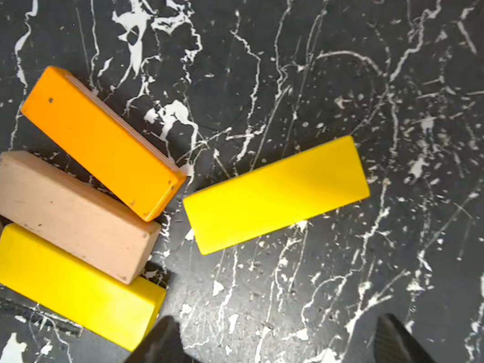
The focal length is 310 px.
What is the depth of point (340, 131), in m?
0.163
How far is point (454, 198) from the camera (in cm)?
16.2
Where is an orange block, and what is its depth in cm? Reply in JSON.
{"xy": [61, 108], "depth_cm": 15.9}
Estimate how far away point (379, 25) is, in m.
0.158
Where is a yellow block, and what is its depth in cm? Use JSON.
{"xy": [312, 182], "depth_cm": 15.1}
